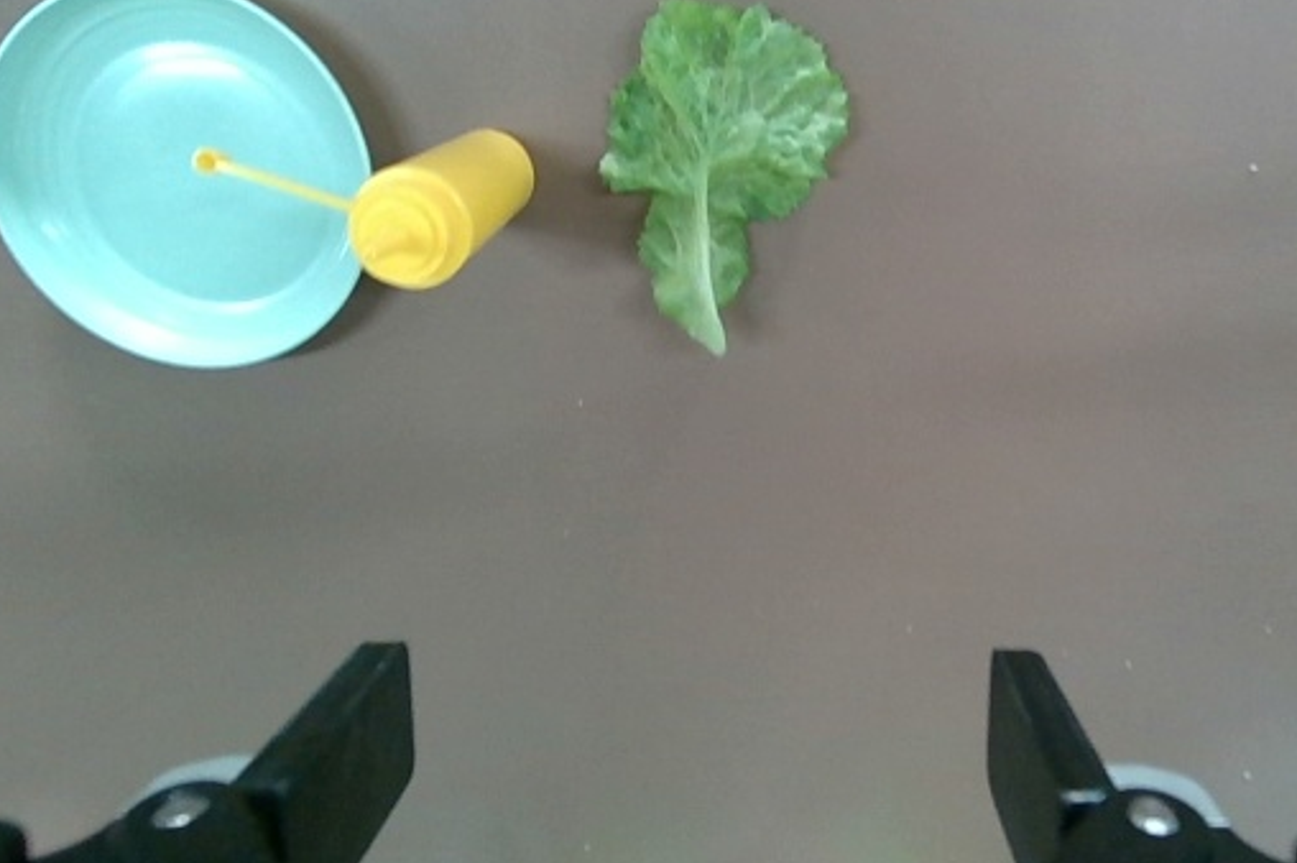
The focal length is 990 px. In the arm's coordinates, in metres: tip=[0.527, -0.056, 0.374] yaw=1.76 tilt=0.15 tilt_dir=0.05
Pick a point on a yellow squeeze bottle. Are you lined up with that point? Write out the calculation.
Yellow squeeze bottle: pixel (425, 213)
Going straight down, the gripper lands at: (761, 242)
Offset right in the image ≈ -0.122 m
Offset up in the image ≈ 0.042 m
Image right, in the arm's axes = (cos(yaw), sin(yaw)) = (cos(1.76), sin(1.76)) = (-0.188, 0.982)
Image up, in the arm's axes = (-sin(yaw), cos(yaw)) = (-0.982, -0.188)
Move = offset right · image right + offset up · image up = -0.122 · (-0.188, 0.982) + 0.042 · (-0.982, -0.188) = (-0.018, -0.128) m
Target = tip + move = (0.527, -0.056) + (-0.018, -0.128) = (0.509, -0.184) m
Distance to move = √((-0.018)² + (-0.128)²) = 0.129 m
Lined up (within 0.02 m)? 0.129 ≥ 0.02, so no
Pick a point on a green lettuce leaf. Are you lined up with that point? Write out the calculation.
Green lettuce leaf: pixel (731, 111)
Going straight down, the gripper lands at: (761, 242)
Offset right in the image ≈ -0.013 m
Offset up in the image ≈ 0.070 m
Image right, in the arm's axes = (cos(yaw), sin(yaw)) = (cos(1.76), sin(1.76)) = (-0.188, 0.982)
Image up, in the arm's axes = (-sin(yaw), cos(yaw)) = (-0.982, -0.188)
Move = offset right · image right + offset up · image up = -0.013 · (-0.188, 0.982) + 0.070 · (-0.982, -0.188) = (-0.066, -0.026) m
Target = tip + move = (0.527, -0.056) + (-0.066, -0.026) = (0.461, -0.082) m
Distance to move = √((-0.066)² + (-0.026)²) = 0.071 m
Lined up (within 0.02 m)? 0.071 ≥ 0.02, so no
